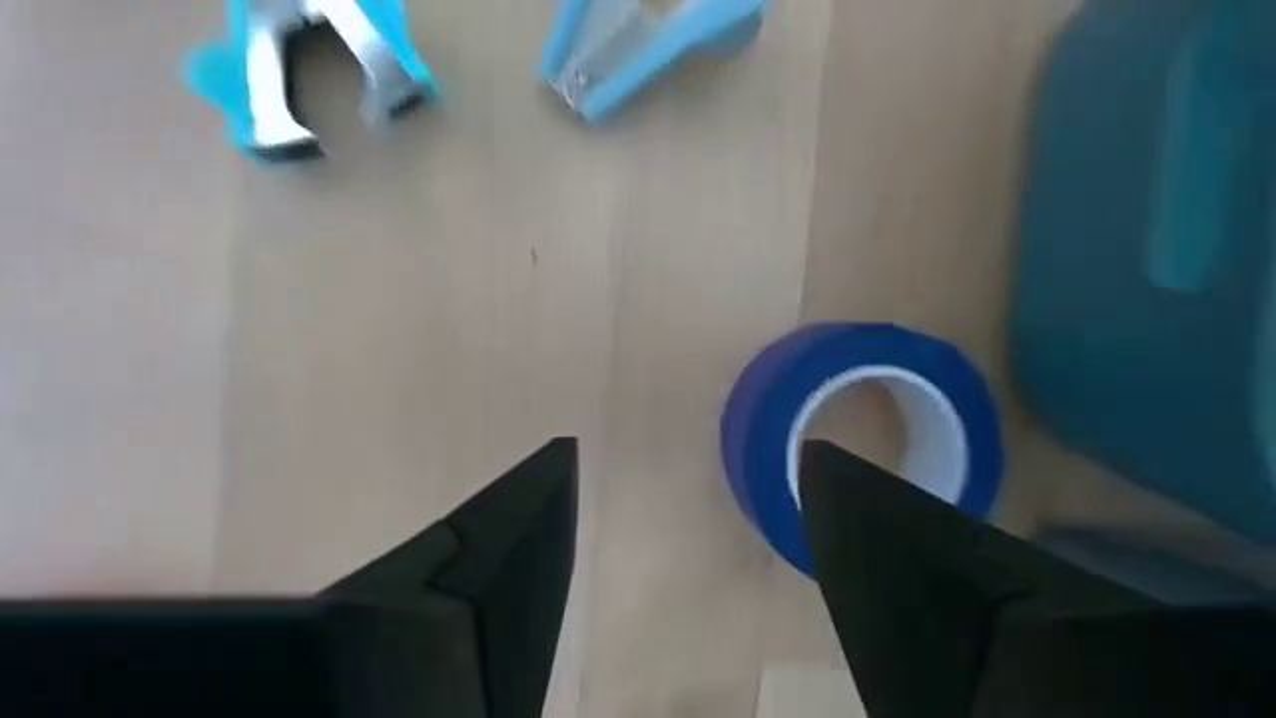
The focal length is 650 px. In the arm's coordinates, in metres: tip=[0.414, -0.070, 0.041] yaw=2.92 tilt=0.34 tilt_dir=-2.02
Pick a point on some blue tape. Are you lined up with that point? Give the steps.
Blue tape: at (758, 439)
Spot straight below the gripper: (662, 424)
Gap right in the picture ≈ 0.017 m
Gap up in the picture ≈ 0.000 m
Picture right, in the arm's axes = (cos(yaw), sin(yaw)) = (cos(2.92), sin(2.92)) = (-0.976, 0.220)
Picture up, in the arm's axes = (-sin(yaw), cos(yaw)) = (-0.220, -0.976)
Move = gap right × picture right + gap up × picture up = 0.017 × (-0.976, 0.220) + 0.000 × (-0.220, -0.976) = (-0.017, 0.004) m
Goal = tip + move = (0.414, -0.070) + (-0.017, 0.004) = (0.397, -0.066) m
Distance to move = √((-0.017)² + 0.004²) = 0.017 m
Lined up (within 0.02 m)? 0.017 < 0.02, so yes
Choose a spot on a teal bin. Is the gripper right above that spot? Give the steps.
Teal bin: at (1157, 240)
Spot straight below the gripper: (662, 424)
Gap right in the picture ≈ 0.083 m
Gap up in the picture ≈ 0.039 m
Picture right, in the arm's axes = (cos(yaw), sin(yaw)) = (cos(2.92), sin(2.92)) = (-0.976, 0.220)
Picture up, in the arm's axes = (-sin(yaw), cos(yaw)) = (-0.220, -0.976)
Move = gap right × picture right + gap up × picture up = 0.083 × (-0.976, 0.220) + 0.039 × (-0.220, -0.976) = (-0.090, -0.020) m
Goal = tip + move = (0.414, -0.070) + (-0.090, -0.020) = (0.324, -0.090) m
Distance to move = √((-0.090)² + (-0.020)²) = 0.092 m
Lined up (within 0.02 m)? 0.092 ≥ 0.02, so no
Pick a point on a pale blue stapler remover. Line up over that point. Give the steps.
Pale blue stapler remover: at (268, 80)
Spot straight below the gripper: (662, 424)
Gap right in the picture ≈ -0.085 m
Gap up in the picture ≈ 0.075 m
Picture right, in the arm's axes = (cos(yaw), sin(yaw)) = (cos(2.92), sin(2.92)) = (-0.976, 0.220)
Picture up, in the arm's axes = (-sin(yaw), cos(yaw)) = (-0.220, -0.976)
Move = gap right × picture right + gap up × picture up = -0.085 × (-0.976, 0.220) + 0.075 × (-0.220, -0.976) = (0.066, -0.092) m
Goal = tip + move = (0.414, -0.070) + (0.066, -0.092) = (0.480, -0.162) m
Distance to move = √(0.066² + (-0.092)²) = 0.113 m
Lined up already (within 0.02 m)? 0.113 ≥ 0.02, so no
